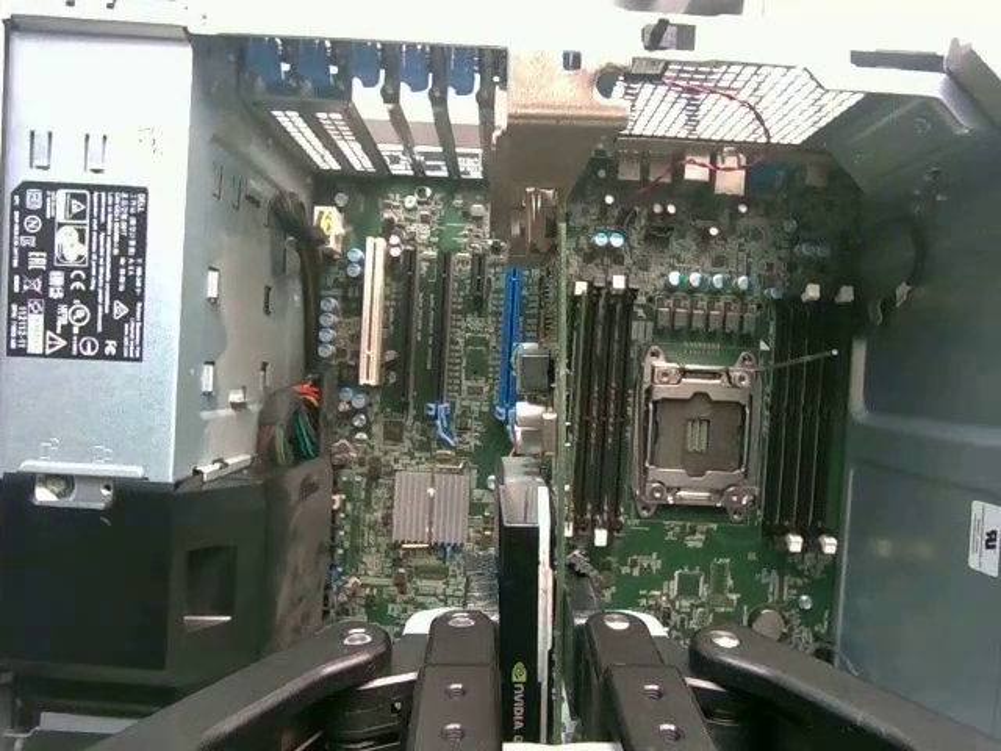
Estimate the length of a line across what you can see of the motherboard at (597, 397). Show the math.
Actual size ≈ 31.1 cm
Opposite edges: (324, 385), (843, 409)
Size in the image = √((843 − 324)² + (409 − 385)²) = 520 px
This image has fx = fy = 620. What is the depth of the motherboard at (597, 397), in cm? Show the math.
Distance = focal length × actual size / size in the image = 620 × 31.1 / 520 = 37.1 cm
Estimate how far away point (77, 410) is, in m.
0.225
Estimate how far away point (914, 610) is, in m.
0.305
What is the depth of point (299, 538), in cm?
29.5
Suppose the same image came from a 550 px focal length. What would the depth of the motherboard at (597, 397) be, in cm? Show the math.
Distance = focal length × actual size / size in the image = 550 × 31.1 / 520 = 32.9 cm
